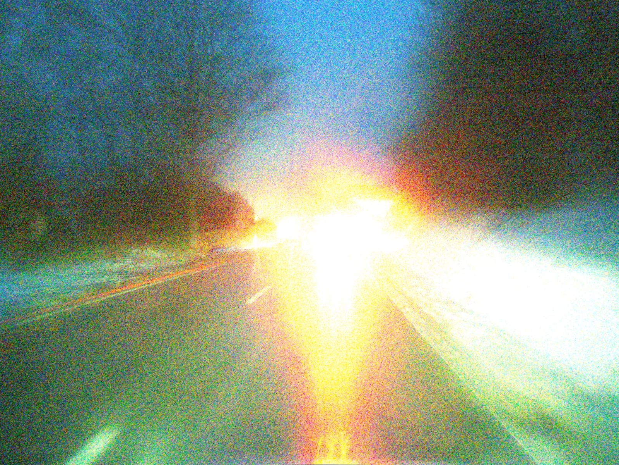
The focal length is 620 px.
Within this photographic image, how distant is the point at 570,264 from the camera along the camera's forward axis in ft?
39.1

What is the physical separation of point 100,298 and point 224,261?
14546 millimetres

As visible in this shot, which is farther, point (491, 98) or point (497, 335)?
point (491, 98)

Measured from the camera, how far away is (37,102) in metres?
17.5

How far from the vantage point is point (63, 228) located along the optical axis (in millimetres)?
20634

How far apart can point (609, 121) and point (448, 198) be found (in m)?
20.0

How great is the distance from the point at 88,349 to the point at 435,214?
35.6 meters

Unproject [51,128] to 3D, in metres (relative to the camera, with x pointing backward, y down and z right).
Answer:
(-18.28, -2.88, -7.49)

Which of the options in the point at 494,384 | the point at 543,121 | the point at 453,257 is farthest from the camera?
the point at 453,257

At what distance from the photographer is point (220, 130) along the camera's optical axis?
106ft

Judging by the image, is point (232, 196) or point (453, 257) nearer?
point (453, 257)

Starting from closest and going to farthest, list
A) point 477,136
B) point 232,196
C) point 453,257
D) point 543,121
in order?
point 543,121, point 453,257, point 477,136, point 232,196

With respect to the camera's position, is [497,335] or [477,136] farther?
[477,136]

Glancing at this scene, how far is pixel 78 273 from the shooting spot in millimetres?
18292

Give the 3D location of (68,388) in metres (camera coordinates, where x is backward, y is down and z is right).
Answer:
(-5.93, 1.40, -2.27)

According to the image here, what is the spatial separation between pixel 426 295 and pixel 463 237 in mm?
12213

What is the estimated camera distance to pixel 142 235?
31.8 meters

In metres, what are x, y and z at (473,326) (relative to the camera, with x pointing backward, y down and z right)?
(-9.22, 1.32, 2.43)

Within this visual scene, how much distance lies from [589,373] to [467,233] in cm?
1873

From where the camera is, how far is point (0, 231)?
16.3 meters

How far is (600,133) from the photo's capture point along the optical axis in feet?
49.7

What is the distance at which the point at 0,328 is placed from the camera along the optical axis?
913 centimetres

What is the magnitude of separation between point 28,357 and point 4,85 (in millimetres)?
12161
